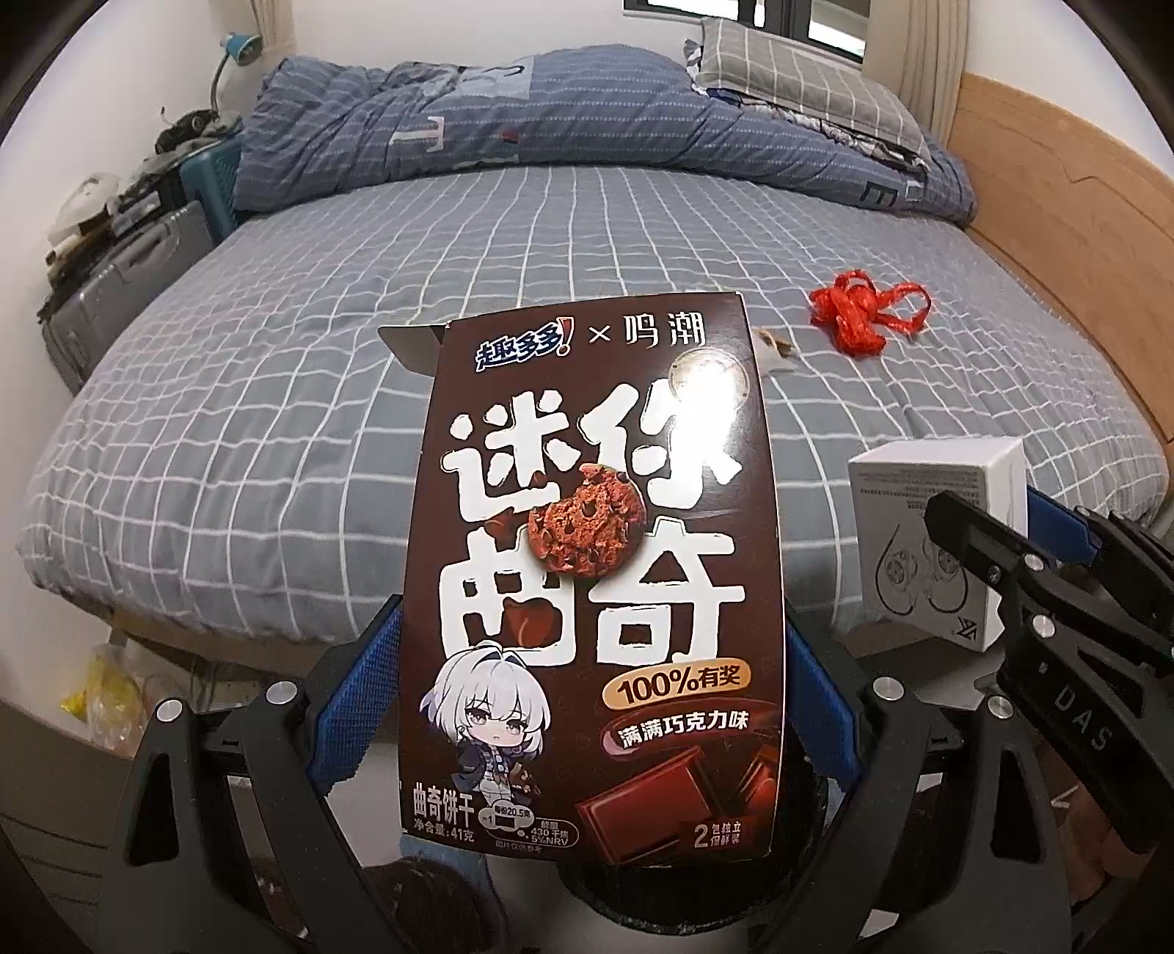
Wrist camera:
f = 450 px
I'm curious how wide the brown cookie box is. -> 2.7 cm
